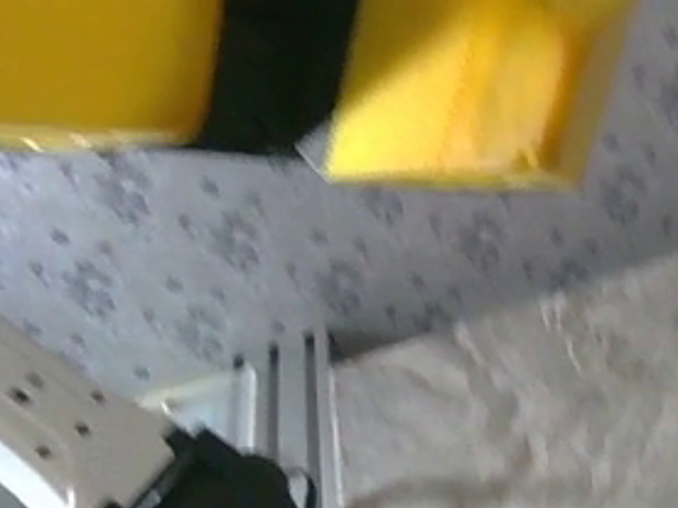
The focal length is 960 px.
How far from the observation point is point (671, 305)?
646mm

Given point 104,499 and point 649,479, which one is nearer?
point 104,499

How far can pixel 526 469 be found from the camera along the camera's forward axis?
56.4 centimetres

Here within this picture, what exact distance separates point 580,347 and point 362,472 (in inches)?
6.75

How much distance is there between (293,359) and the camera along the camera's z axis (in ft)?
2.480

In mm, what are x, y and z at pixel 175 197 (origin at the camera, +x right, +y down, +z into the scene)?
(-115, -39, 717)

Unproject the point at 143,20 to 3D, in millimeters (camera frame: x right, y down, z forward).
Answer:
(-16, -19, 85)

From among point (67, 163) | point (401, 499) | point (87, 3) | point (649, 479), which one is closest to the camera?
point (87, 3)

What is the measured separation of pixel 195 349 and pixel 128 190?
5.62 inches

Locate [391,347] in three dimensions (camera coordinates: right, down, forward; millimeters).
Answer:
(41, 71, 723)

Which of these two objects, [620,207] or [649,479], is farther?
[620,207]

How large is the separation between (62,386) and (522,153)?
0.381 m

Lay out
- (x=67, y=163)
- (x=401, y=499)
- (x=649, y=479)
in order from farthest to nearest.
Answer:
(x=67, y=163) → (x=401, y=499) → (x=649, y=479)

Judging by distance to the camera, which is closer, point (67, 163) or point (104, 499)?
point (104, 499)

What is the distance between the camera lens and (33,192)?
0.711 m

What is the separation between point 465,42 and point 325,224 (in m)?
0.617

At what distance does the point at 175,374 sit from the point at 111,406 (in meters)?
0.343

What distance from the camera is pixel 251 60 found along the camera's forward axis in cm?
16.3

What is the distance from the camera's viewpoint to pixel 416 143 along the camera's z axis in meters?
0.127

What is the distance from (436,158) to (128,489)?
344 mm

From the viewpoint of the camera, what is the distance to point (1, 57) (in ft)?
0.294

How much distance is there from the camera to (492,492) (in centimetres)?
56.1

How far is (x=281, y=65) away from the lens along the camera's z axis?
164mm
